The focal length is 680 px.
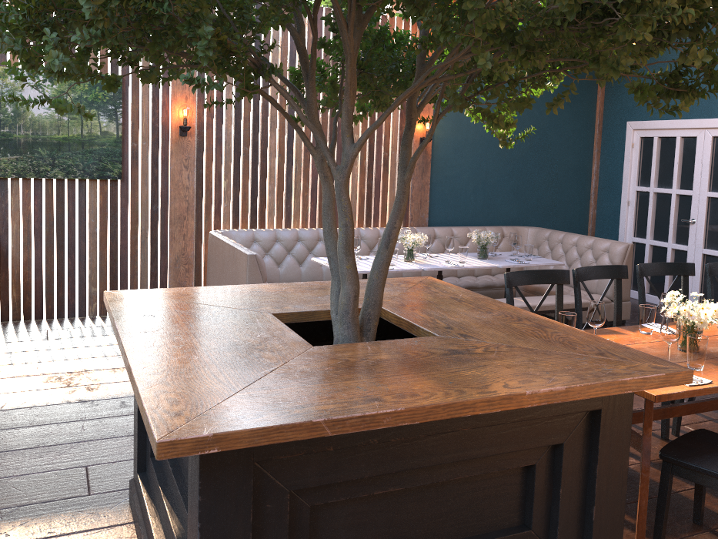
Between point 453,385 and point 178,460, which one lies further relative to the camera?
point 178,460

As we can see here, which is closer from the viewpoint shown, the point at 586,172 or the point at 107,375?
the point at 107,375

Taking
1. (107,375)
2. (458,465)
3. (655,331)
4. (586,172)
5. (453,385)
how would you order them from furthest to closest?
(586,172) > (107,375) > (655,331) > (458,465) > (453,385)

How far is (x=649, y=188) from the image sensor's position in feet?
27.3

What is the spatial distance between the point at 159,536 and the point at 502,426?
1386 millimetres

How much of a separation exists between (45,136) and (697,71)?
5668 millimetres

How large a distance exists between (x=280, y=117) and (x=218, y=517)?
573 cm

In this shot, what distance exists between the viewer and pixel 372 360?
2316mm

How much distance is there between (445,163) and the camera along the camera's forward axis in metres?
8.09

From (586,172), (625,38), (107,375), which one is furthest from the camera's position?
(586,172)

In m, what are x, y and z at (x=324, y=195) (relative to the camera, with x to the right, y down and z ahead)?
(-0.14, -0.31, 2.80)

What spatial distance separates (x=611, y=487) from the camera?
2.47 metres

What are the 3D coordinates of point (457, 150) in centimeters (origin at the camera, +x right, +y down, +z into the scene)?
(119, -143, 812)

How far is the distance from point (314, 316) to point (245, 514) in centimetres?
120

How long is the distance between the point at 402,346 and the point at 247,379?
0.65 metres

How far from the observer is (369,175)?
301 inches

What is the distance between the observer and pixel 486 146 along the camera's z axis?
27.2 feet

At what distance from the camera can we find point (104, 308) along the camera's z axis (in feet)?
22.0

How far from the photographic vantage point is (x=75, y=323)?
21.1ft

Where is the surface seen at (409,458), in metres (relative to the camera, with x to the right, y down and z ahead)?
(0.15, 0.58, 2.14)

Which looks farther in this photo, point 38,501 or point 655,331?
point 655,331

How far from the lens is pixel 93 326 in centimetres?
636

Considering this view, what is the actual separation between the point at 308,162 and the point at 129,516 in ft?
15.6
